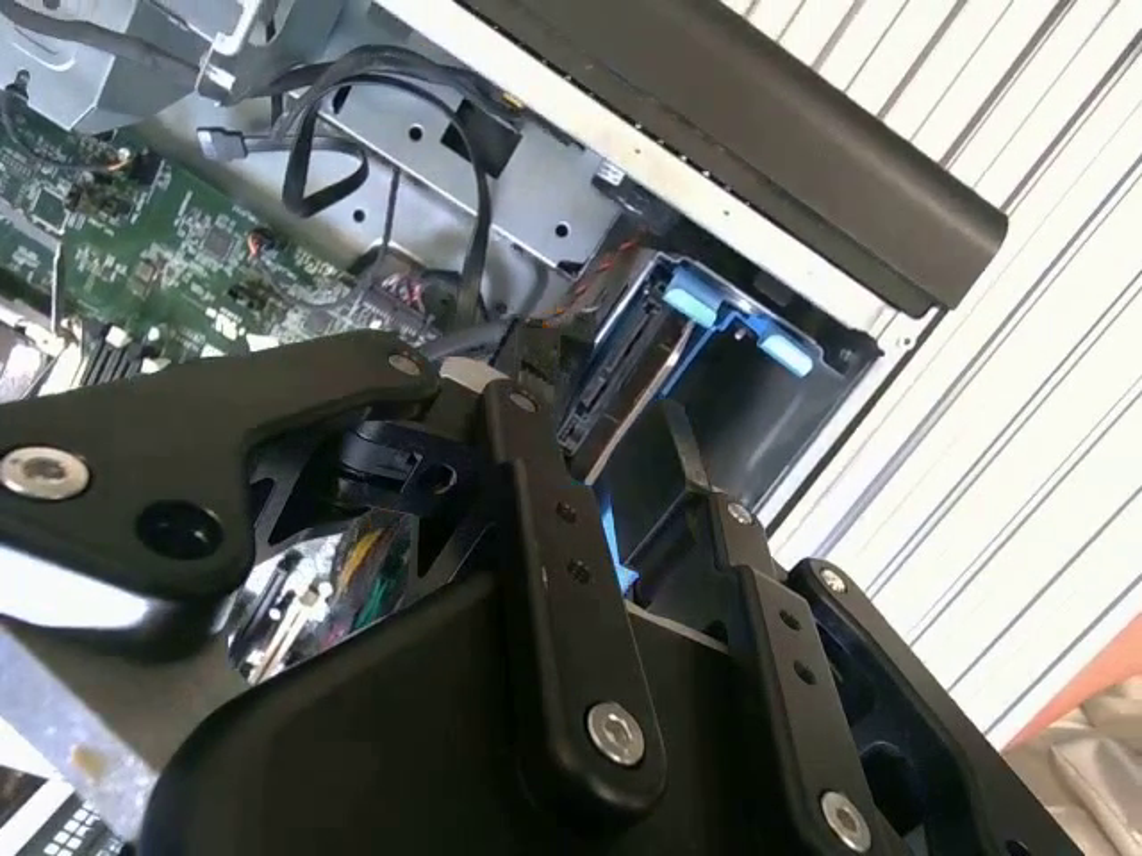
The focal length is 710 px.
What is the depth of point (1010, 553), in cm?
39.6
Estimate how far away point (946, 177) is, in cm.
18.6
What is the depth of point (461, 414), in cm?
11.8
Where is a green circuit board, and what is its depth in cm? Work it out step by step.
Position in the image: (161, 266)
Edges: (151, 340), (233, 202)
Span in pixels = √((233 − 151)² + (340 − 202)²) = 161 px
Actual span ≈ 7.8 cm
Distance = focal length × actual span / span in pixels = 710 × 7.8 / 161 = 34.4 cm
